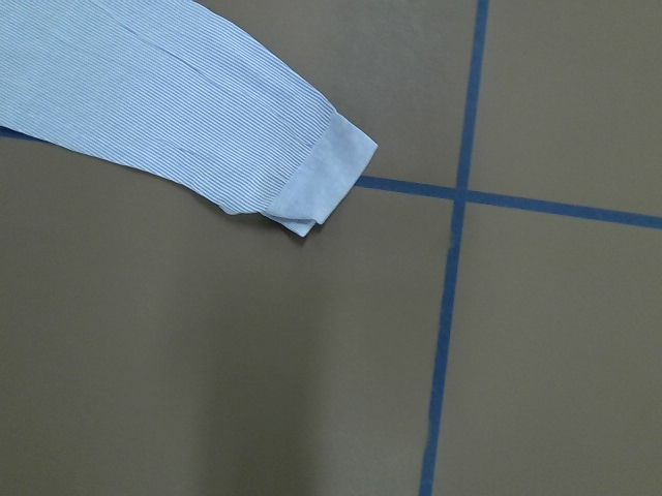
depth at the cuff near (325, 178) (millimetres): 397
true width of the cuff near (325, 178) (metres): 0.044
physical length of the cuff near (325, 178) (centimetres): 10.2
